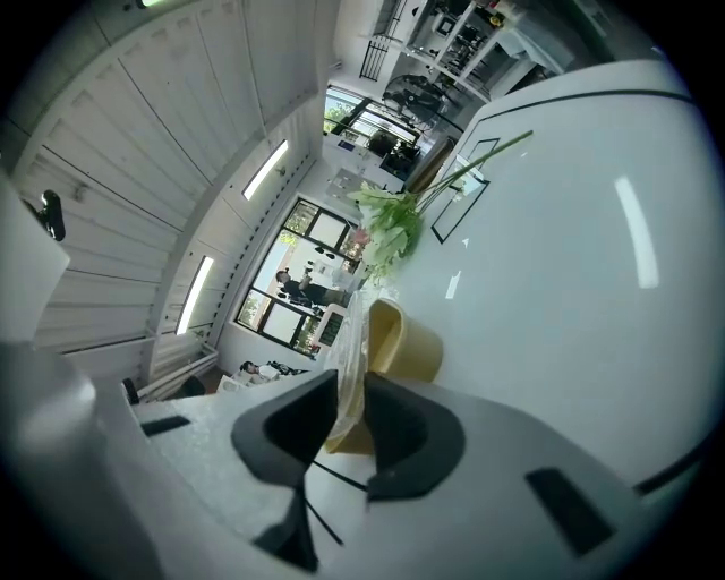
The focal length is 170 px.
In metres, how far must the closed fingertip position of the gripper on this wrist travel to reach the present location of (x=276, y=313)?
4.278

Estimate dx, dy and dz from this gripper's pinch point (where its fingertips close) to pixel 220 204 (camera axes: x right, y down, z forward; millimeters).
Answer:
(-2082, -1354, 1965)

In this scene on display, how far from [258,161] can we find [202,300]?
2744 millimetres

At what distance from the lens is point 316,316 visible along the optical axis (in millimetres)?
4097

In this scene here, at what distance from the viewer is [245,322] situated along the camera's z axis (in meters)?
3.674

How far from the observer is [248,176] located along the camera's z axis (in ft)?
7.632

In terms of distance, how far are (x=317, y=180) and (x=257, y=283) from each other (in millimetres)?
3021

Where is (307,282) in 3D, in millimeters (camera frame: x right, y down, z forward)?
(-821, -104, 2835)

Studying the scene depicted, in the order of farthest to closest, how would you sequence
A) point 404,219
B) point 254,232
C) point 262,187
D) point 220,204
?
point 254,232 > point 262,187 > point 220,204 > point 404,219

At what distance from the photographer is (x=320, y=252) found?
13.592ft

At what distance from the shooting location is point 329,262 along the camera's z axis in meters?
4.168

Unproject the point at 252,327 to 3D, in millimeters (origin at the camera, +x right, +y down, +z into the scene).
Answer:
(-2504, 945, 3713)

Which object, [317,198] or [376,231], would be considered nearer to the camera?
[376,231]

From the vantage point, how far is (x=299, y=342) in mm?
4001

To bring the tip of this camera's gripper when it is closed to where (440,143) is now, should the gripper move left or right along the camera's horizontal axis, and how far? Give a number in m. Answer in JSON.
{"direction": "right", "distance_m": 1.494}

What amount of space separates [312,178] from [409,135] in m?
3.429

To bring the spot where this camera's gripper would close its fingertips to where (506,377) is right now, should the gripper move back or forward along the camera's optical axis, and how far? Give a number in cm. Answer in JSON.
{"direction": "back", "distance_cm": 3.2}

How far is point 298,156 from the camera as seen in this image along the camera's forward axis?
3466 mm

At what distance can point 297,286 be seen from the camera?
9.134ft

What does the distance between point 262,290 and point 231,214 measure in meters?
1.901

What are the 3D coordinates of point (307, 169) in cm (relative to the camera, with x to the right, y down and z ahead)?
(-127.7, -315.4, 389.7)

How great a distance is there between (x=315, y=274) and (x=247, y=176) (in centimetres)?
228.1

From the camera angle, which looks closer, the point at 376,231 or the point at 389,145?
the point at 376,231

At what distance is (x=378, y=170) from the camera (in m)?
3.821

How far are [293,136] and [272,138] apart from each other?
0.747m

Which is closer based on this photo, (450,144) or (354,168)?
(450,144)

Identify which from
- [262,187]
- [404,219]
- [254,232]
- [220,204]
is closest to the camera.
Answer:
[404,219]
